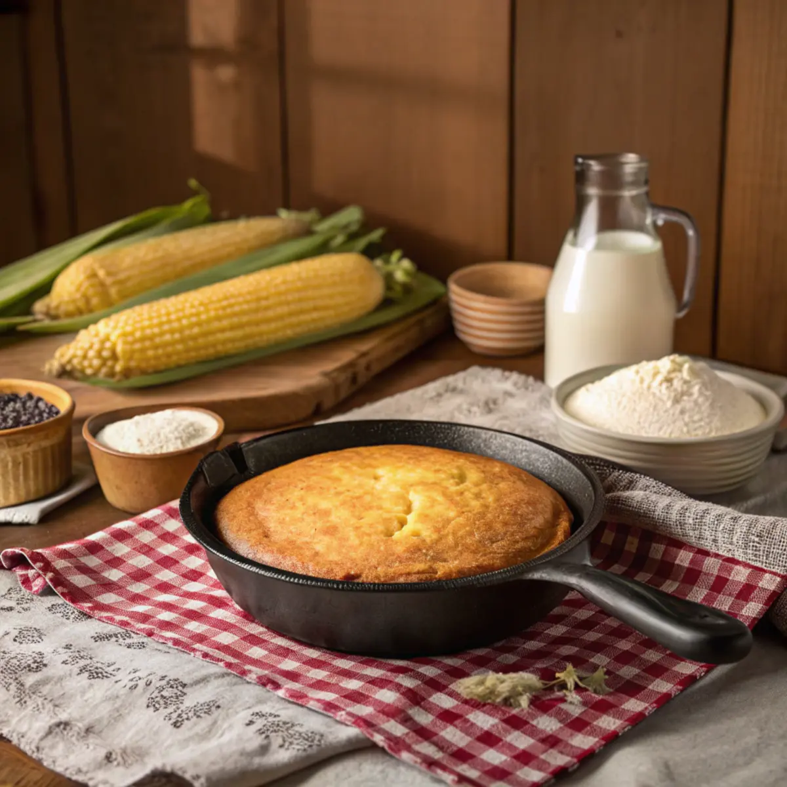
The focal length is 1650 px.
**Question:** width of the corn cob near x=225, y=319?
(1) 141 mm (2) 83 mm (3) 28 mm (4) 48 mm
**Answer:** (4) 48 mm

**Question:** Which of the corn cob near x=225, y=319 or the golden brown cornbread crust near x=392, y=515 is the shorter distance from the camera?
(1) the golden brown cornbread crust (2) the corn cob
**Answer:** (1) the golden brown cornbread crust

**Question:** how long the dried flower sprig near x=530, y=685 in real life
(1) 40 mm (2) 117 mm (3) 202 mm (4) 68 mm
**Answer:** (4) 68 mm

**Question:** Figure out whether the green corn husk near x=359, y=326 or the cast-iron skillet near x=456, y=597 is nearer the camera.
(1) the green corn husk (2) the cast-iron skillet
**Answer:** (2) the cast-iron skillet

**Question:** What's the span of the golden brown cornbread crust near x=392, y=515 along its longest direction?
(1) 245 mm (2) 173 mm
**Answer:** (2) 173 mm

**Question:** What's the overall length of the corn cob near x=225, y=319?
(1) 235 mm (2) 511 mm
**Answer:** (1) 235 mm

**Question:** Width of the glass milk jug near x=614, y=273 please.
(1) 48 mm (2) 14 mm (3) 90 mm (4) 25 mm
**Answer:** (3) 90 mm

